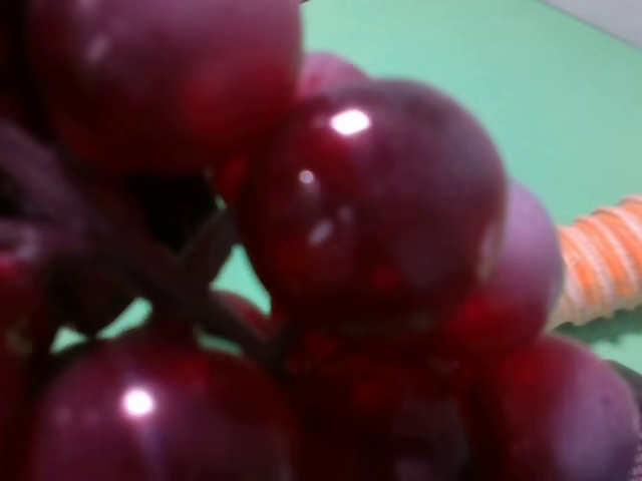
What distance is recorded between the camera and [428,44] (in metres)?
0.562

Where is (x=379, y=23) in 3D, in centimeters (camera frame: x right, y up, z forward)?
(6.1, 22.0, 60.3)

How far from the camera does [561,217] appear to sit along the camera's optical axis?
1.302ft

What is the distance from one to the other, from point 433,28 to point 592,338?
1.166 ft

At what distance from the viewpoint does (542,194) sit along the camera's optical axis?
0.414 meters

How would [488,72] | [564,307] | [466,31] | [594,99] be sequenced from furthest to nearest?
[466,31]
[488,72]
[594,99]
[564,307]

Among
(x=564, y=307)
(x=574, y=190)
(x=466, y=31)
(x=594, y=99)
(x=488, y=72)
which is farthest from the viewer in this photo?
(x=466, y=31)

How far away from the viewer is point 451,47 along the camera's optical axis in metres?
0.553

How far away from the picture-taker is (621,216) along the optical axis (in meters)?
0.336

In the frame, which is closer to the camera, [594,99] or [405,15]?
[594,99]

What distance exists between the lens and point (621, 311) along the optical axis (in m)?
0.342

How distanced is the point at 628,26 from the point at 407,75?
179 mm

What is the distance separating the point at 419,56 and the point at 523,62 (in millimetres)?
90

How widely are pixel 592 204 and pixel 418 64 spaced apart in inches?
8.59

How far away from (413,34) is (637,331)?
0.357 metres

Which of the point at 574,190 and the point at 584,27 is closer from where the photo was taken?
the point at 574,190

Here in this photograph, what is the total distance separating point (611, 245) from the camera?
326mm

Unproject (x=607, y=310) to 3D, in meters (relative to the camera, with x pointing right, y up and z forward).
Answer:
(0.155, -0.035, 0.328)

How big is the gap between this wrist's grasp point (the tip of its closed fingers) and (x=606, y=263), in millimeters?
251

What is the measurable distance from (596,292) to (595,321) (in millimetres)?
30

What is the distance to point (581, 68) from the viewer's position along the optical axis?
49.6 cm

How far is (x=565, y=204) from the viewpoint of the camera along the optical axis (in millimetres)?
404

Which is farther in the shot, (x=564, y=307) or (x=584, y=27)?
(x=584, y=27)

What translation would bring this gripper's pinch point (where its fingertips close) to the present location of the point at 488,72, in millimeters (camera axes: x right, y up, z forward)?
(139, 177, 398)

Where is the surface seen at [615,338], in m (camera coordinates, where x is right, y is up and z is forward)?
(0.162, -0.051, 0.333)
